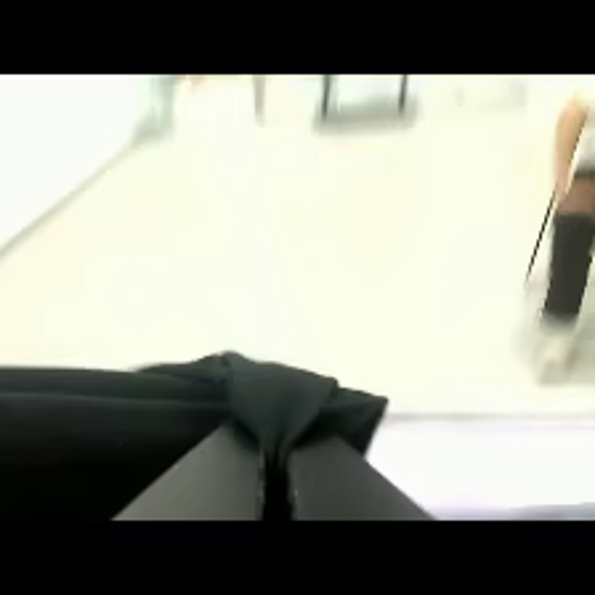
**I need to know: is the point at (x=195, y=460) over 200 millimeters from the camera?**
no

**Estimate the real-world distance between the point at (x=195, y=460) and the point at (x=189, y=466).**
3 millimeters

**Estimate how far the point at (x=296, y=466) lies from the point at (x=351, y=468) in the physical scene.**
12 millimeters

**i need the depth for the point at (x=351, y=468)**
118 millimeters

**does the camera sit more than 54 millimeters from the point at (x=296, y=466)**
yes

